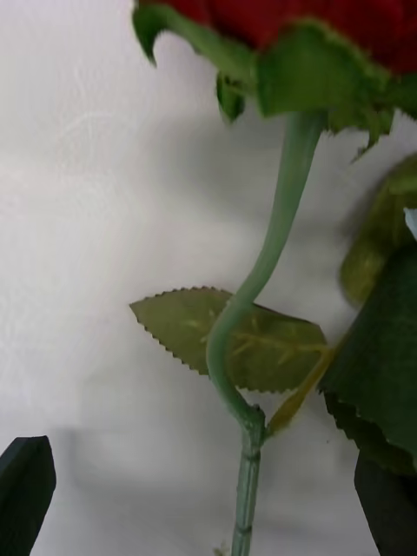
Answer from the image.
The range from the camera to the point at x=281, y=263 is 0.110 m.
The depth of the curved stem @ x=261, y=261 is 0.106 m.
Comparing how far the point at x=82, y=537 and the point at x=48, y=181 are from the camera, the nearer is the point at x=48, y=181.
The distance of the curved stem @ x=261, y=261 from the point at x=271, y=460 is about 0.073 m.
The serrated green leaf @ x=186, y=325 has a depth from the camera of 0.108 m.
